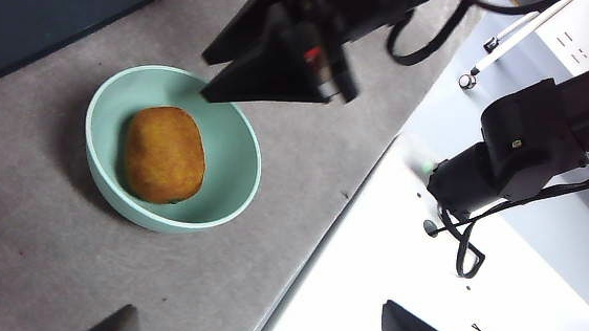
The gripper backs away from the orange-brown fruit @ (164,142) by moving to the right.
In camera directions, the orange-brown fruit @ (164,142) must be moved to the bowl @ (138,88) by 20 mm left, 39 mm up and 12 mm forward.
